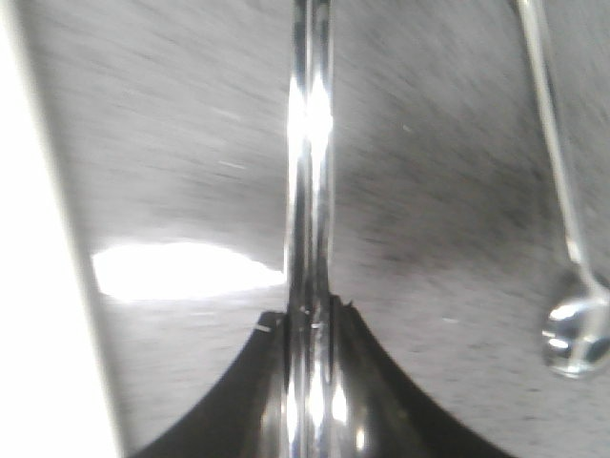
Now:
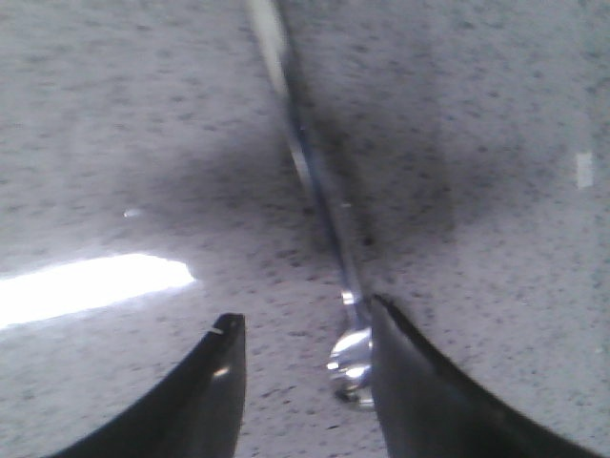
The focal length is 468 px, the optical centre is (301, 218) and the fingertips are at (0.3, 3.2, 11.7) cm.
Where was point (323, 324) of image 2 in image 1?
[539, 288]
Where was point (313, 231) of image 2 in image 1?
[539, 196]
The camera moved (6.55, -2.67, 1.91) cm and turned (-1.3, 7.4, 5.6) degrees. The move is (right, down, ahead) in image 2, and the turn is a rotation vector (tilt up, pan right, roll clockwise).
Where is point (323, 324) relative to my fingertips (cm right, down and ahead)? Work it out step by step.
Same point in image 1: (539, 288)
Lens distortion: small
With the camera's turn undone = (539, 288) rotated by (1.3, -7.4, -5.6) degrees = (472, 254)
Parallax in x = 472 - 323 = 149 px
Pixels from centre = 472 - 301 = 171 px
Depth = (focal length · move right - pixels from centre · move ahead) / parallax = (468 · 6.55 - 171 · 1.91) / 149 = (3065.4 - 326.61) / 149 = 2738.79 / 149 = 18.4 cm
Right of the camera = (x - centre x) · depth / focal length = (323 - 301) · 18.4 / 468 = 0.9 cm
Down from the camera = (y - centre y) · depth / focal length = (324 - 218) · 18.4 / 468 = 4.2 cm
From the fingertips = (right, down, depth) - fingertips = (0.9, 4.2, 18.4) - (0.3, 3.2, 11.7) = (0.6, 1.0, 6.7) cm
Between the fingers? no
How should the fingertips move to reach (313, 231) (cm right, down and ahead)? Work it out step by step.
Same point in image 1: (539, 196)
Lens distortion: small
With the camera's turn undone = (539, 196) rotated by (1.3, -7.4, -5.6) degrees = (464, 168)
Parallax in x = 464 - 313 = 151 px
Pixels from centre = 464 - 301 = 163 px
Depth = (focal length · move right - pixels from centre · move ahead) / parallax = (468 · 6.55 - 163 · 1.91) / 151 = (3065.4 - 311.33) / 151 = 2754.07 / 151 = 18.2 cm
Right of the camera = (x - centre x) · depth / focal length = (313 - 301) · 18.2 / 468 = 0.5 cm
Down from the camera = (y - centre y) · depth / focal length = (231 - 218) · 18.2 / 468 = 0.5 cm
From the fingertips = (right, down, depth) - fingertips = (0.5, 0.5, 18.2) - (0.3, 3.2, 11.7) = (0.2, -2.7, 6.5) cm
Between the fingers? no
